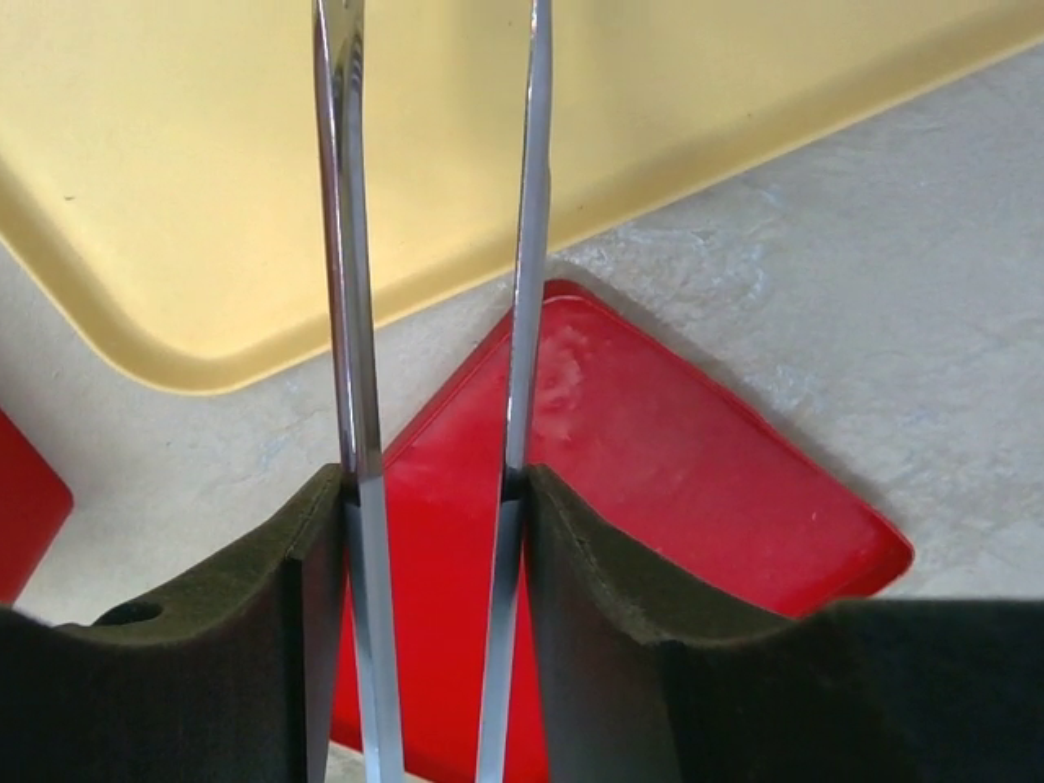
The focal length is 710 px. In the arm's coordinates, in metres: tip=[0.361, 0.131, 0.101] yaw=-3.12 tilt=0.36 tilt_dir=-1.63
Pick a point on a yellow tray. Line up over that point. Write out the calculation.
Yellow tray: pixel (111, 118)
Spot straight below the gripper: (430, 307)
Offset right in the picture ≈ -0.086 m
Offset up in the picture ≈ 0.058 m
Picture right, in the arm's axes = (cos(yaw), sin(yaw)) = (cos(-3.12), sin(-3.12)) = (-1.000, -0.022)
Picture up, in the arm's axes = (-sin(yaw), cos(yaw)) = (0.022, -1.000)
Move = offset right · picture right + offset up · picture up = -0.086 · (-1.000, -0.022) + 0.058 · (0.022, -1.000) = (0.087, -0.056) m
New position = tip + move = (0.361, 0.131) + (0.087, -0.056) = (0.448, 0.075) m
Distance to move = √(0.087² + (-0.056)²) = 0.103 m
Lined up before moving (within 0.02 m)? 0.103 ≥ 0.02, so no
